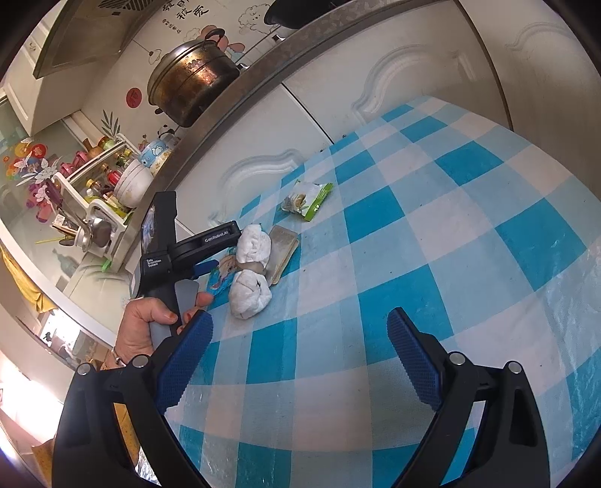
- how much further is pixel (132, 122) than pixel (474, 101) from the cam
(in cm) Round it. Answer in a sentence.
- I'd say 48 centimeters.
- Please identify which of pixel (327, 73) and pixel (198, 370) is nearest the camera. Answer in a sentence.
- The closer one is pixel (198, 370).
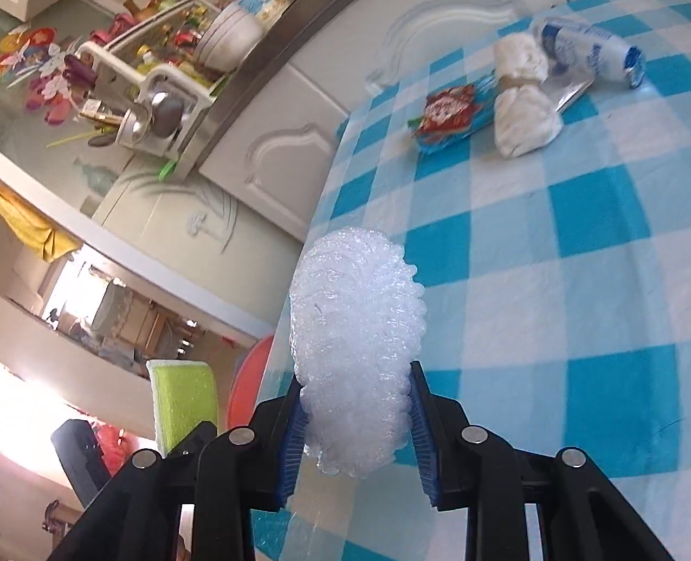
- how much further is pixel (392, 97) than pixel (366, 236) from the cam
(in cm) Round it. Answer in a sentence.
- I'd say 29 centimeters.
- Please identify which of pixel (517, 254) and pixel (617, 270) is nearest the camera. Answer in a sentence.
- The closer one is pixel (617, 270).
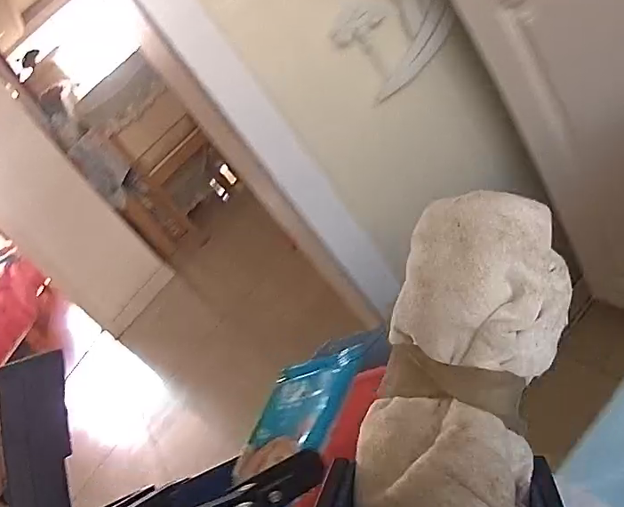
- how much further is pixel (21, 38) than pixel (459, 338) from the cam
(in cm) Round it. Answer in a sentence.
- I'd say 415 centimeters.
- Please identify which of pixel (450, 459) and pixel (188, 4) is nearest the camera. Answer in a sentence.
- The closer one is pixel (450, 459).
